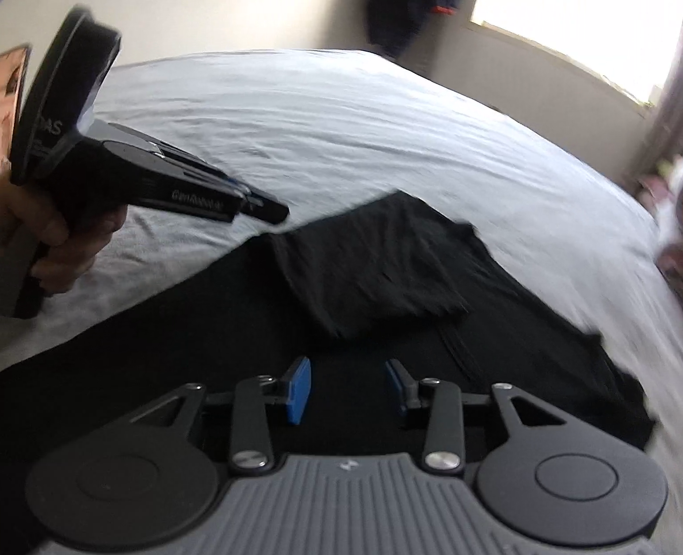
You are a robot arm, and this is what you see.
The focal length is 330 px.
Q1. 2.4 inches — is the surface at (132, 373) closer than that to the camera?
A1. no

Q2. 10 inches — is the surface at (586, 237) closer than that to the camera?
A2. no

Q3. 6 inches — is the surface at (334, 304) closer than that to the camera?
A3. no

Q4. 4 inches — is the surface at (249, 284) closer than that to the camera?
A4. no

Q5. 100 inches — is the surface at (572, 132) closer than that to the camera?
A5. yes

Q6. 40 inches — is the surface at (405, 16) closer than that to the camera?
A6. no

